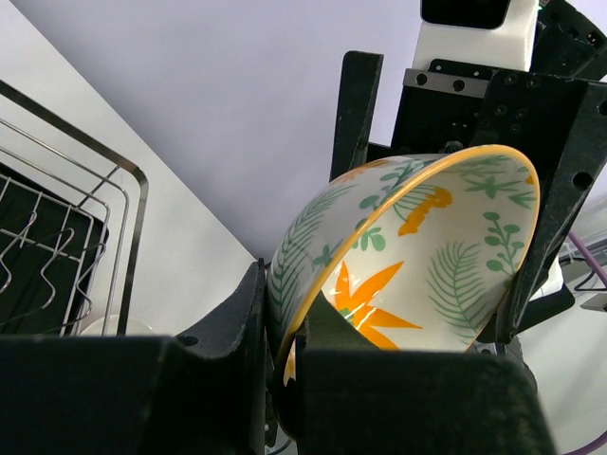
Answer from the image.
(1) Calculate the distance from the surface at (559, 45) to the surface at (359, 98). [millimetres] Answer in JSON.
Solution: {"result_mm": 135}
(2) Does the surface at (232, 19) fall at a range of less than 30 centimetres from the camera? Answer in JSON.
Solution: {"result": false}
